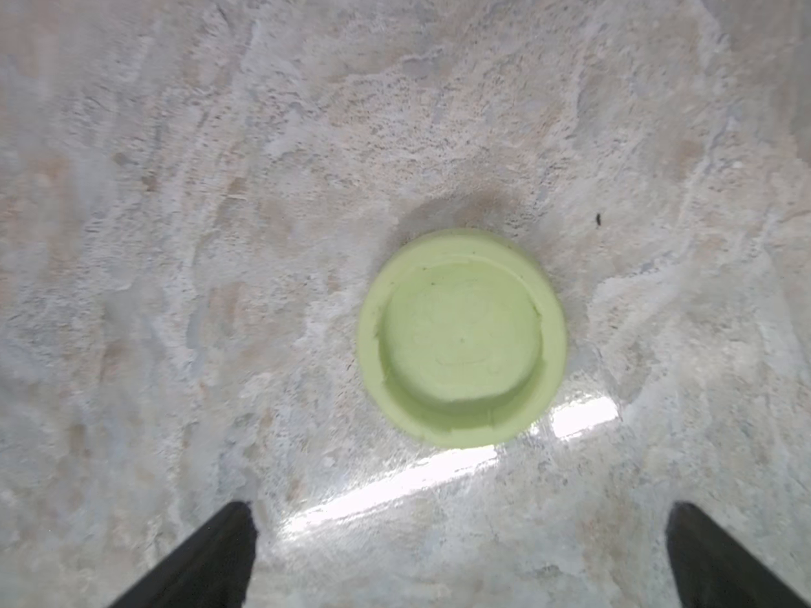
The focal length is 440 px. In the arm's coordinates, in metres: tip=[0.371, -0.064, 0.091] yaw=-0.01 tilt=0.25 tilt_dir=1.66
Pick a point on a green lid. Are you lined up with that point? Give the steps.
Green lid: at (461, 343)
Spot straight below the gripper: (474, 365)
Gap right in the picture ≈ -0.006 m
Gap up in the picture ≈ 0.009 m
Picture right, in the arm's axes = (cos(yaw), sin(yaw)) = (cos(-0.01), sin(-0.01)) = (1.000, -0.010)
Picture up, in the arm's axes = (-sin(yaw), cos(yaw)) = (0.010, 1.000)
Move = gap right × picture right + gap up × picture up = -0.006 × (1.000, -0.010) + 0.009 × (0.010, 1.000) = (-0.006, 0.009) m
Goal = tip + move = (0.371, -0.064) + (-0.006, 0.009) = (0.365, -0.055) m
Distance to move = √((-0.006)² + 0.009²) = 0.011 m
Lined up (within 0.02 m)? 0.011 < 0.02, so yes
